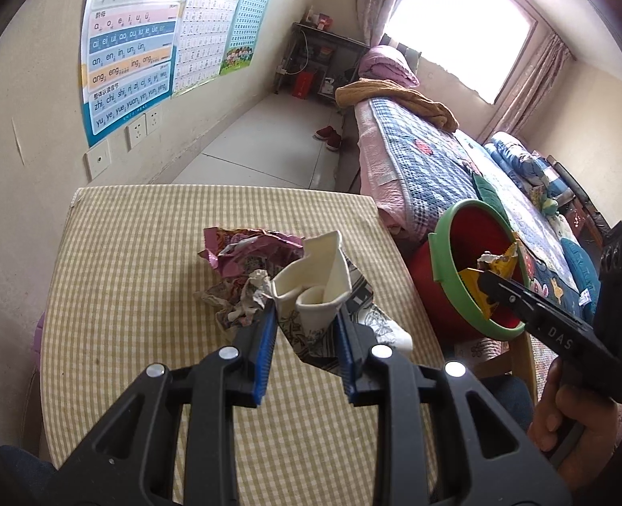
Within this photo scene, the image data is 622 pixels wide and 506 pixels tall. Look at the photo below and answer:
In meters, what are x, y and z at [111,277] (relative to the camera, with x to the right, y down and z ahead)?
(-0.244, 0.033, 0.229)

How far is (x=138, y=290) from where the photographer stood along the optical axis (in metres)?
0.24

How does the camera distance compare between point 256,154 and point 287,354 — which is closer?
point 287,354

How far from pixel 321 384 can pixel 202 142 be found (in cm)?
122.7

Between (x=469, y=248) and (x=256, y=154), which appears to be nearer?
(x=469, y=248)

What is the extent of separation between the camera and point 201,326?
24.5cm

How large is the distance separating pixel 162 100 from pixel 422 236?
2.938 feet

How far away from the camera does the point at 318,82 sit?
1.99 m

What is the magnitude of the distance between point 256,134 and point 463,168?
1.17 metres

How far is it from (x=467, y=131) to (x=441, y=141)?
6.469 ft

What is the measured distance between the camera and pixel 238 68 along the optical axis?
41.40 inches

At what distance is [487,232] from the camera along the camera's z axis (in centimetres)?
40.8

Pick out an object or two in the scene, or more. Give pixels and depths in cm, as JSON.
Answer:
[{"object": "crushed paper cup", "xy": [312, 281], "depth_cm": 11.3}]

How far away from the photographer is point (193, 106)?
2.769 feet

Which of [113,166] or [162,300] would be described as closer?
[162,300]

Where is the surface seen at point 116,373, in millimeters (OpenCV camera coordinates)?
(-201, 129, 174)

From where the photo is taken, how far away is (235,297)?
26.0 cm

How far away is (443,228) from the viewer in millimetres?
332
